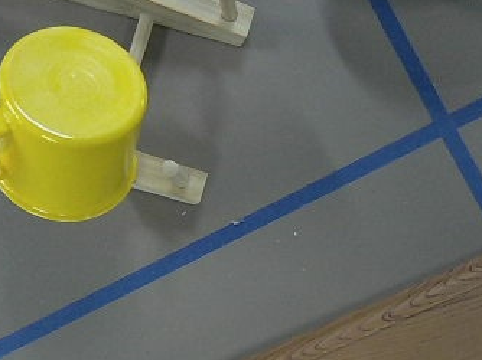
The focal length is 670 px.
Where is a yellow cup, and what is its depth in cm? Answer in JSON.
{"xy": [58, 138], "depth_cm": 29.0}
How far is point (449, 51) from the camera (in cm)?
40.0
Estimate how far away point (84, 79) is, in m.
0.303
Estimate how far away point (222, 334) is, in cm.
39.4
